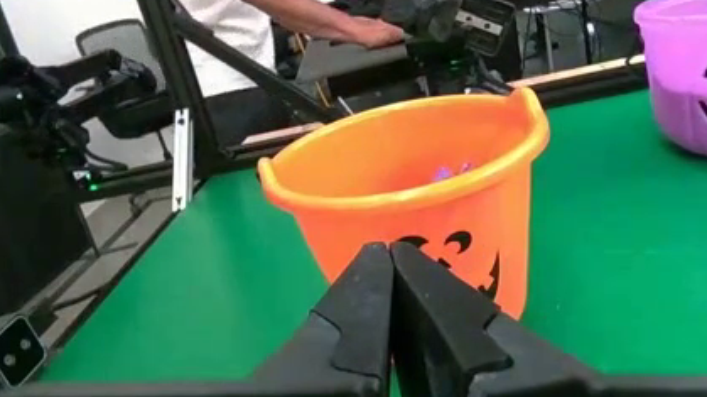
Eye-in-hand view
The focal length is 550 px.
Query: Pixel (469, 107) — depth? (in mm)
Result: I'd say 372 mm.
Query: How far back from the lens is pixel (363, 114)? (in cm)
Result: Around 40.0 cm.
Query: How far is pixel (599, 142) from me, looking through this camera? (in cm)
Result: Roughly 59.0 cm.
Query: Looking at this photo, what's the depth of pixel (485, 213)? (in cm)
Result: I'd say 27.2 cm.
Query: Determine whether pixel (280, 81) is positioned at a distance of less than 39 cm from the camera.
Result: No
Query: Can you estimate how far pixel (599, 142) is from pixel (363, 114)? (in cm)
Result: That's roughly 32.0 cm.
